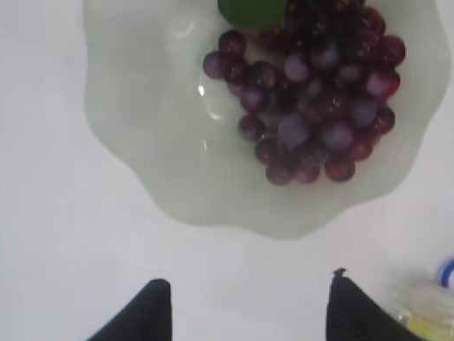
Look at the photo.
**Question:** Suppose an object were set at the exact midpoint of the grape at (230,41) and the bottle at (443,312). Would it show up left of the grape at (230,41) in the image?
**Answer:** no

**Question:** In the camera image, with column numbers increasing rightward, does the bottle at (443,312) have a smaller or larger column number than the gripper?
**Answer:** larger

